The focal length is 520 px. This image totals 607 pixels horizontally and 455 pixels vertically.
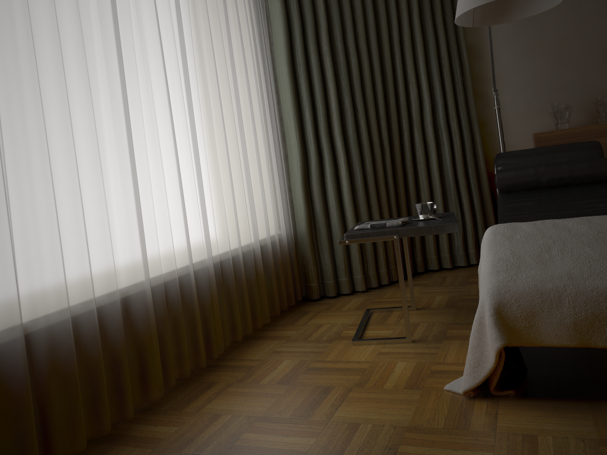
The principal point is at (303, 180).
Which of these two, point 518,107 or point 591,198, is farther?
point 518,107

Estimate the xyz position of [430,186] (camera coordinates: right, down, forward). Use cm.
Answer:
(93, 4, 383)

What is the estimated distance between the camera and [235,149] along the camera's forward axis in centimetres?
279

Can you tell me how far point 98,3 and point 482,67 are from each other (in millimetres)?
3008

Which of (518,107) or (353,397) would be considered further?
(518,107)

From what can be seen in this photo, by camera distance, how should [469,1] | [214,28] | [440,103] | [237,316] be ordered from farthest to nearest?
[440,103]
[214,28]
[237,316]
[469,1]

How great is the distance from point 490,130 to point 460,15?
1.84 metres

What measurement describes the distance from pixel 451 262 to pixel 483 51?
5.43 ft

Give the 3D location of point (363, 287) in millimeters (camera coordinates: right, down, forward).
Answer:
(392, 696, 3414)

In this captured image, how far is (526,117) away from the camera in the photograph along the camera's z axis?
3966 millimetres

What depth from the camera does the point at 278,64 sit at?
11.1 ft

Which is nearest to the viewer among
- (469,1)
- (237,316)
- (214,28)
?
(469,1)

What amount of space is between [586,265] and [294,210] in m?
1.98

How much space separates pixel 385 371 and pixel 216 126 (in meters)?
1.43

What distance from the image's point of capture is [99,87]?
1.98 m

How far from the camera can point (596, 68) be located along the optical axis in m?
3.77

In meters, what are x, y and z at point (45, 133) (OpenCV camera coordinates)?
(-0.83, -0.15, 1.67)

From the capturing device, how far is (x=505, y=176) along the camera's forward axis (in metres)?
2.93

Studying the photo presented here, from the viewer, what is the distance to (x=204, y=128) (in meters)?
2.61

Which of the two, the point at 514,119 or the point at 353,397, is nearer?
the point at 353,397

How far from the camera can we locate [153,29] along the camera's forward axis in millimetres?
2297

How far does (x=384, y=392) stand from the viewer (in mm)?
1891

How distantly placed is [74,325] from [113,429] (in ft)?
1.44
